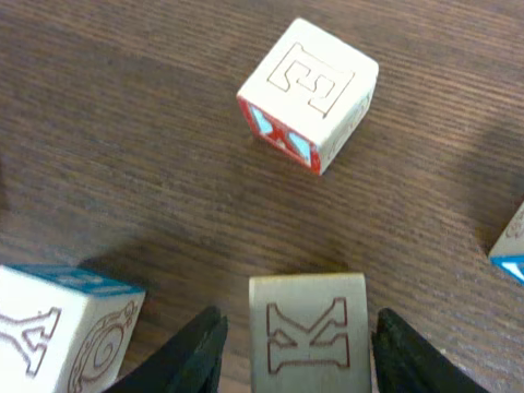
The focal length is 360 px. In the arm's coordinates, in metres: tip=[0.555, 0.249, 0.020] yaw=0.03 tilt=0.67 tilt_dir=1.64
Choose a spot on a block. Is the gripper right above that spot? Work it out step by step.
Block: pixel (51, 329)
Spot straight below the gripper: (296, 325)
Gap right in the picture ~ -0.064 m
Gap up in the picture ~ -0.001 m
Picture right, in the arm's axes = (cos(yaw), sin(yaw)) = (cos(0.03), sin(0.03)) = (1.000, 0.030)
Picture up, in the arm's axes = (-sin(yaw), cos(yaw)) = (-0.030, 1.000)
Move = gap right * picture right + gap up * picture up = -0.064 * (1.000, 0.030) + (-0.001) * (-0.030, 1.000) = (-0.064, -0.003) m
Target = tip + move = (0.555, 0.249) + (-0.064, -0.003) = (0.491, 0.246) m
Distance to move = sqrt((-0.064)**2 + (-0.003)**2) = 0.064 m
Lined up (within 0.02 m)? 0.064 >= 0.02, so no
